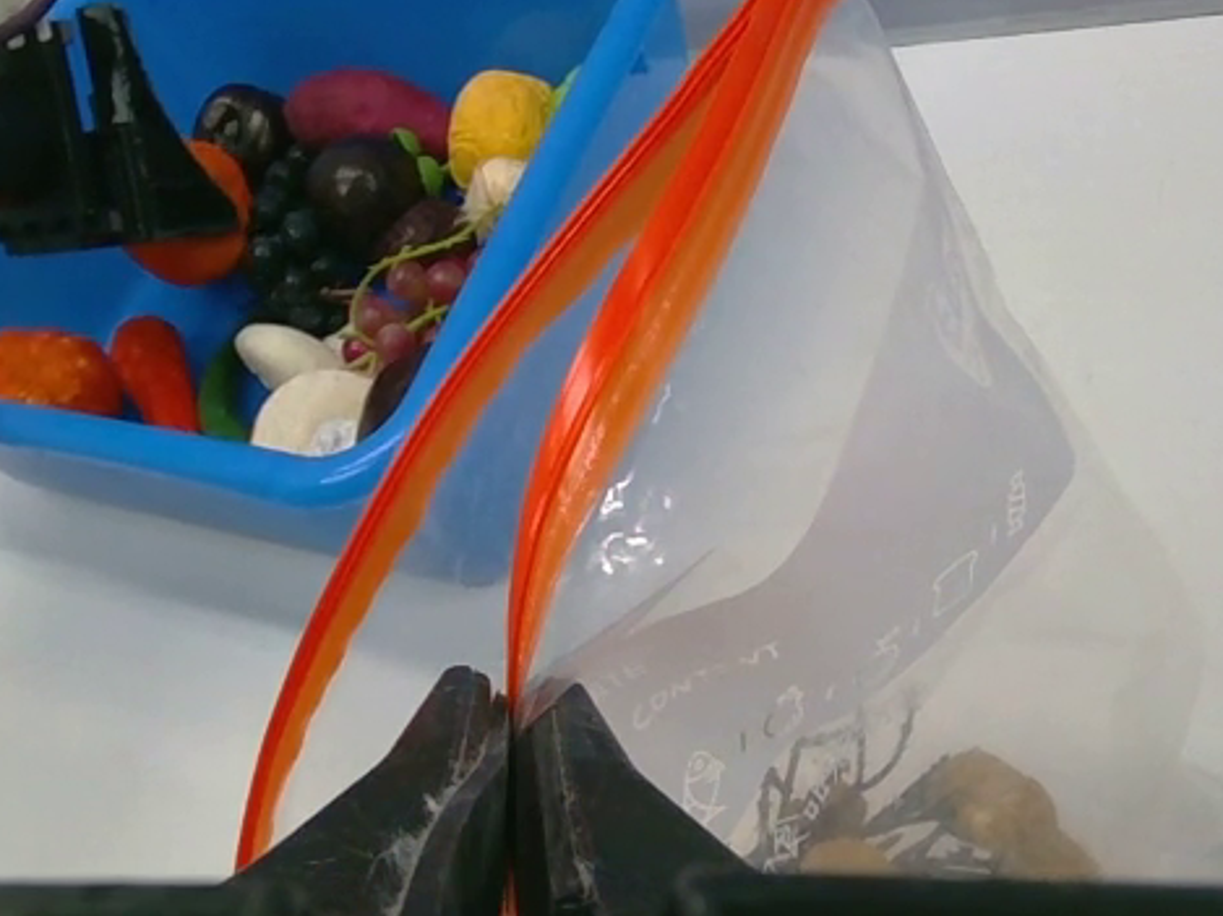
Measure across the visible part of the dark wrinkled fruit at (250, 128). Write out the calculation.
True size ≈ 4.9 cm
Opposite edges: (212, 97), (281, 153)
Size in the image = sqrt((281 - 212)^2 + (153 - 97)^2) = 89 px
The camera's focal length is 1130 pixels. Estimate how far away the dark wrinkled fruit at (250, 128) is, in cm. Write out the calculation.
Distance from the camera = focal length * true size / size in the image = 1130 * 4.9 / 89 = 62.2 cm
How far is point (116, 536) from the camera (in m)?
0.573
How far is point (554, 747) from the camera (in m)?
0.117
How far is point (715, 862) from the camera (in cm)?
8.6
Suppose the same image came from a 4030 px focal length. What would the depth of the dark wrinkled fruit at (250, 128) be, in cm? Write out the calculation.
Distance from the camera = focal length * true size / size in the image = 4030 * 4.9 / 89 = 221.9 cm
